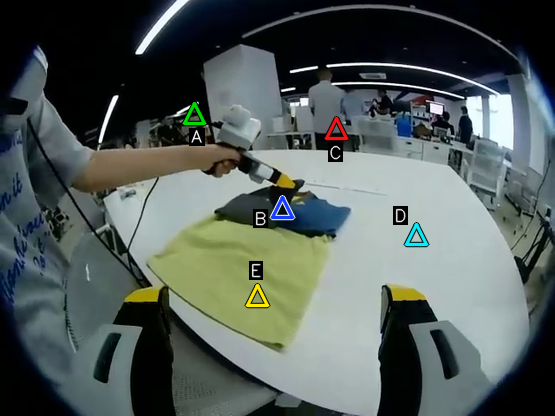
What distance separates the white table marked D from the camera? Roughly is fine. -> 32 cm.
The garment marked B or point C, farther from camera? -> Point C.
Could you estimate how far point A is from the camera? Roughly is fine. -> 467 cm.
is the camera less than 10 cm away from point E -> No.
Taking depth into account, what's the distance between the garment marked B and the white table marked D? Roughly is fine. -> 32 cm.
